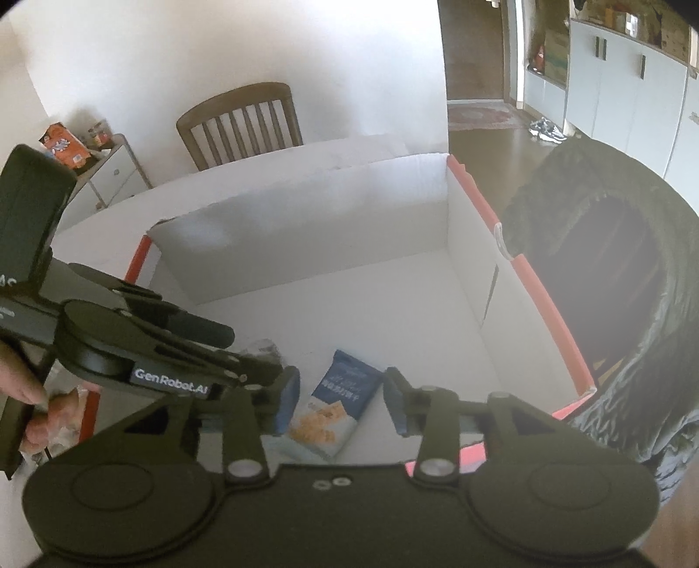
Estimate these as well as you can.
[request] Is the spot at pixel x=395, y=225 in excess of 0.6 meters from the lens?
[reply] No
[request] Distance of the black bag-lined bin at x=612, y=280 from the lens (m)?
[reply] 0.395 meters
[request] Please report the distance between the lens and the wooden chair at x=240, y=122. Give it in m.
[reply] 1.043 meters
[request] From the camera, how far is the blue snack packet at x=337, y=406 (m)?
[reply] 0.221 meters
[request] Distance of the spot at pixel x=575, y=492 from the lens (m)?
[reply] 0.041 meters
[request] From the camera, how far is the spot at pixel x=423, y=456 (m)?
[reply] 0.060 meters
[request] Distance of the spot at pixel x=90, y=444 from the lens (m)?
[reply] 0.051 meters
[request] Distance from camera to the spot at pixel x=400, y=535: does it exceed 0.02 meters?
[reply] Yes
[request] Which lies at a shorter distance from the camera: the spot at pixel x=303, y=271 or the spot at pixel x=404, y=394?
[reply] The spot at pixel x=404, y=394
